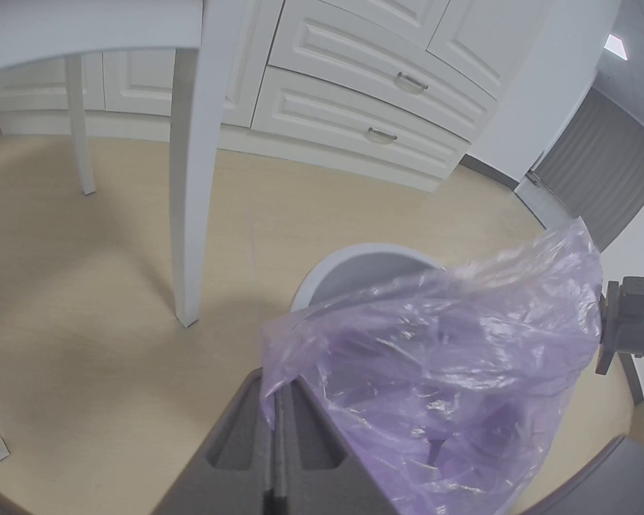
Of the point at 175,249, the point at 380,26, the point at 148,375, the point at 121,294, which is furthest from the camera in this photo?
the point at 380,26

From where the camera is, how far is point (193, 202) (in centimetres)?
17.4

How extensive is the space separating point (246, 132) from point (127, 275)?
505 mm

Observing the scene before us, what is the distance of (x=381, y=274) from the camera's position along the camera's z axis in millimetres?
223

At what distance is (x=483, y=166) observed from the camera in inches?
69.22

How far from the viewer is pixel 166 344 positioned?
11.76 inches

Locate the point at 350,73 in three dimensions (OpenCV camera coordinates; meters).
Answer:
(0.092, -0.469, 0.564)

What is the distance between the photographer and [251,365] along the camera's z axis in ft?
1.109

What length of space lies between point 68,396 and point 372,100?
895 mm

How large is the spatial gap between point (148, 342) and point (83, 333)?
0.324ft

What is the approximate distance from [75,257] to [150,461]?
335 mm

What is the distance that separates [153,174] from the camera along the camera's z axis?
487 millimetres

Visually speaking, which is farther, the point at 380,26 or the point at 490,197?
the point at 490,197

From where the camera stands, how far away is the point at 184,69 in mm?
106

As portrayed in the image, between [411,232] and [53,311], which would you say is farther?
[411,232]

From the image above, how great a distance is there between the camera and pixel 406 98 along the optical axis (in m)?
0.655

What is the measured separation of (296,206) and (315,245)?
126mm

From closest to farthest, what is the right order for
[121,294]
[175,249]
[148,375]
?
1. [175,249]
2. [148,375]
3. [121,294]

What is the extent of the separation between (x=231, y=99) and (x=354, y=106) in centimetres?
34.0

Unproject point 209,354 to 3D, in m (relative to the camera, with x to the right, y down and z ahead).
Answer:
(-0.153, 0.139, 0.320)

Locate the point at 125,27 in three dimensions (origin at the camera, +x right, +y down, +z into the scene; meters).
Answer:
(-0.075, -0.094, 0.057)

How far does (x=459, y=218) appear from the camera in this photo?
3.273ft

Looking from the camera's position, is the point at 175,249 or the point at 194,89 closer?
the point at 194,89
